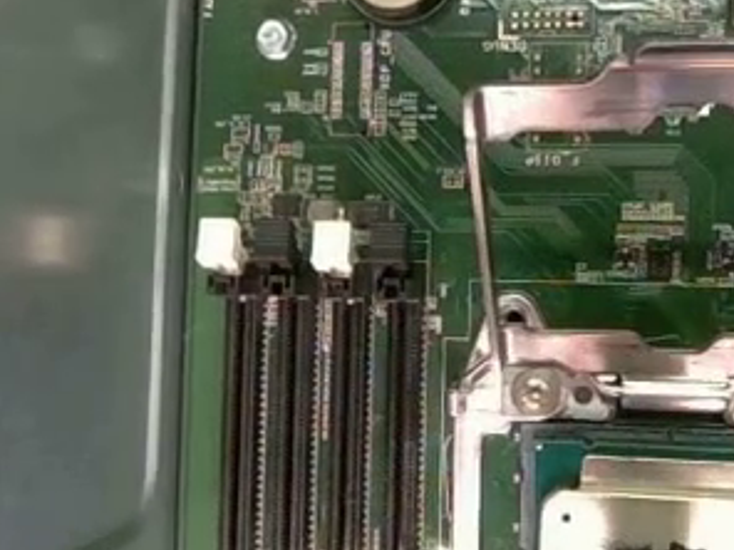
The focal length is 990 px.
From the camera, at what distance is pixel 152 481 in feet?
0.605

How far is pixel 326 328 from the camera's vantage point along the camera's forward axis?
179mm

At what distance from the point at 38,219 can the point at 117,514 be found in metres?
0.056

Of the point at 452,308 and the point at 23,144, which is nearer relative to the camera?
the point at 23,144

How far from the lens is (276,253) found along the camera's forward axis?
0.551ft

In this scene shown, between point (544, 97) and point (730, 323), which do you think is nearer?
point (544, 97)

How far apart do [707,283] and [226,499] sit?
0.310 feet

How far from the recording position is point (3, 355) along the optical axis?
140 mm

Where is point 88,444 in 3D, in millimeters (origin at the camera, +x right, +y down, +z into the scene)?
(-45, 27, 164)

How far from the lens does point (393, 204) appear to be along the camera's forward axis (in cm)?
18.0

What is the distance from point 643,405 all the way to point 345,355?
53 mm

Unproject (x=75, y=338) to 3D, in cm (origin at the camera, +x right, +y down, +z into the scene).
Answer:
(-4.5, 1.0, 15.9)

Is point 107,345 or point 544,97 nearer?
point 544,97

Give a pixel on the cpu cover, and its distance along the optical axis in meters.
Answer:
(700, 85), 0.118 meters

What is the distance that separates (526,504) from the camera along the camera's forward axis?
16.9cm

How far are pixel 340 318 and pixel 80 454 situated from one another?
4.8 centimetres

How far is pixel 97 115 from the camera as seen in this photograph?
0.162 m

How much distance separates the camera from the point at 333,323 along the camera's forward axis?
178 mm
